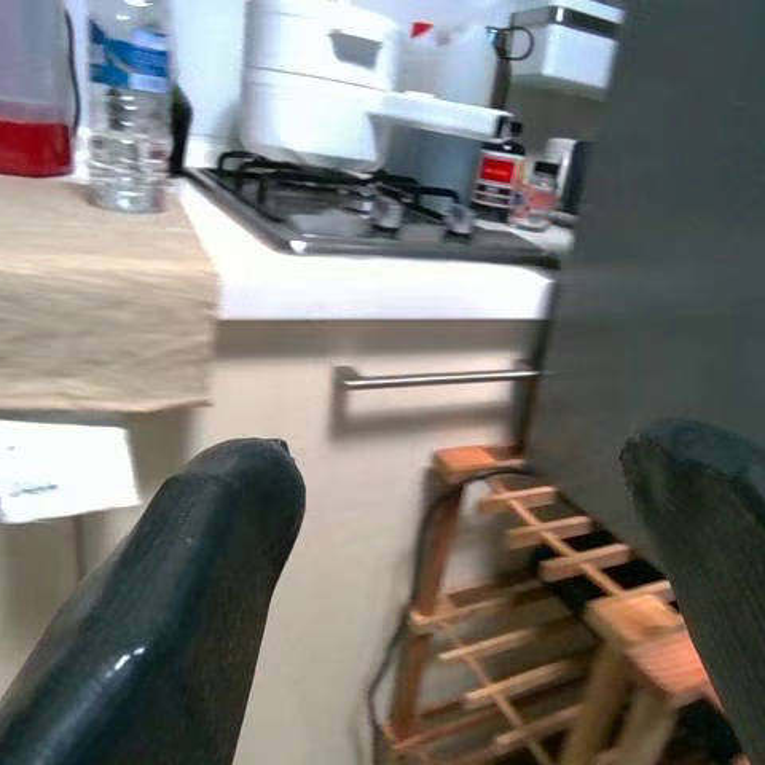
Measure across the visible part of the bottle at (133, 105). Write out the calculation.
Actual size ~ 5.9 cm
Endpoints: (91, 105), (169, 105)
Apparent size = 169 - 91 = 78 px
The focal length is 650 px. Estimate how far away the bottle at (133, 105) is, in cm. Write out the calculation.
Distance from the camera = focal length * actual size / apparent size = 650 * 5.9 / 78 = 49.2 cm
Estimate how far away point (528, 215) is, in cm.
90.6
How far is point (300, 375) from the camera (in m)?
0.493
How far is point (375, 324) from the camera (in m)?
0.504
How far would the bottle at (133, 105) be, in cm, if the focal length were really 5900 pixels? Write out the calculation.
Distance from the camera = focal length * actual size / apparent size = 5900 * 5.9 / 78 = 446.3 cm
